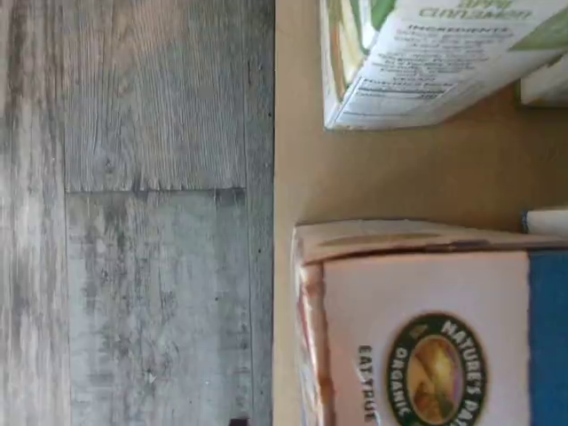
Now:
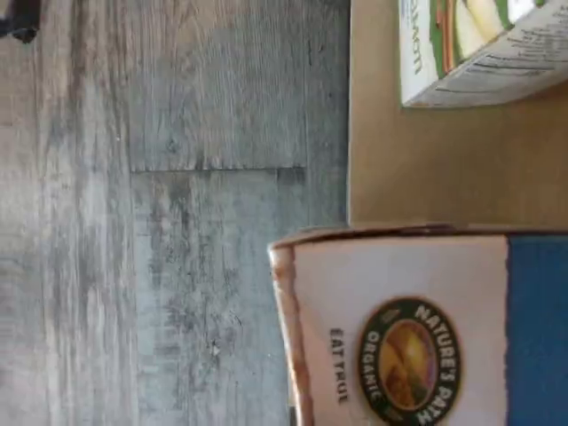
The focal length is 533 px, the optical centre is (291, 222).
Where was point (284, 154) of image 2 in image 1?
[223, 174]
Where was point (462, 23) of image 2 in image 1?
[343, 46]
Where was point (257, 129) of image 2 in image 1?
[196, 149]
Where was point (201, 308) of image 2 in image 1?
[135, 333]
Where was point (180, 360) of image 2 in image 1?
[114, 388]
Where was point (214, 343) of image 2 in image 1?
[149, 370]
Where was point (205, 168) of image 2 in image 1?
[142, 188]
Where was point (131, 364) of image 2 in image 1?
[64, 390]
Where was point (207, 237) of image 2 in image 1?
[143, 259]
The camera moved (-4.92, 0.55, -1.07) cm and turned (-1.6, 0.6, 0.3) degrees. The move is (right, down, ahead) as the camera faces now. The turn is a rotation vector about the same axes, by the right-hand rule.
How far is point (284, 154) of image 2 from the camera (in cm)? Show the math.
Same point in image 1: (223, 174)
Lens distortion: small
Without the rotation = (223, 174) rotated by (1.6, -0.6, -0.3) degrees = (217, 159)
Parallax in x = 217 − 284 = -67 px
Pixels from centre = 217 − 291 = -74 px
Depth = (focal length × move right − pixels from centre × move ahead) / parallax = (533 × (-4.92) − (-74) × (-1.07)) / (-67) = (-2622.36 − 79.18) / (-67) = -2701.54 / (-67) = 40.3 cm
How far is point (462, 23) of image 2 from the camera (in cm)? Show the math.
Same point in image 1: (343, 46)
Lens distortion: small
Without the rotation = (343, 46) rotated by (1.6, -0.6, -0.3) degrees = (337, 29)
Parallax in x = 337 − 462 = -125 px
Pixels from centre = 337 − 291 = 46 px
Depth = (focal length × move right − pixels from centre × move ahead) / parallax = (533 × (-4.92) − 46 × (-1.07)) / (-125) = (-2622.36 − (-49.22)) / (-125) = -2573.14 / (-125) = 20.6 cm
